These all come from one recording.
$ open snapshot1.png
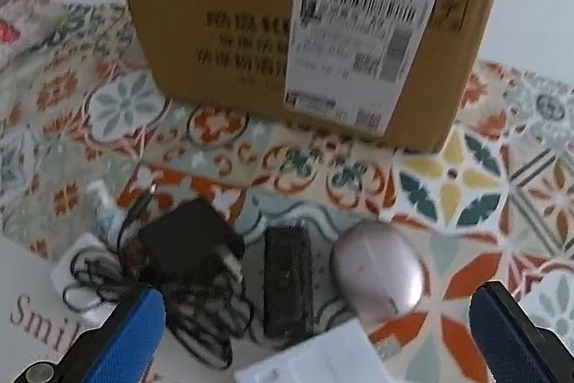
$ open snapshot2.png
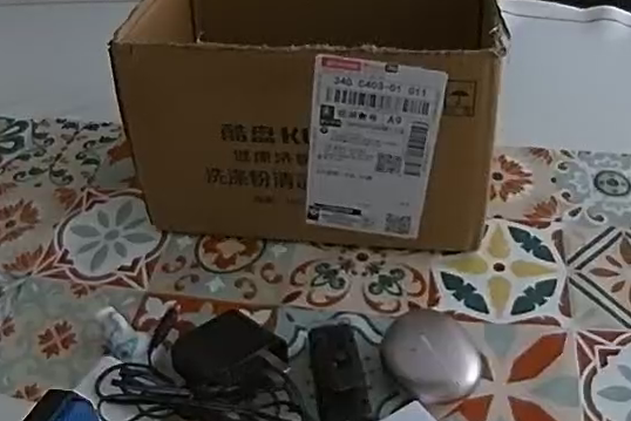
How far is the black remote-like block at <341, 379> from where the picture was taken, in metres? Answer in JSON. {"estimate_m": 0.377}
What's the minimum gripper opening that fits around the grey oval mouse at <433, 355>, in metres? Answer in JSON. {"estimate_m": 0.059}
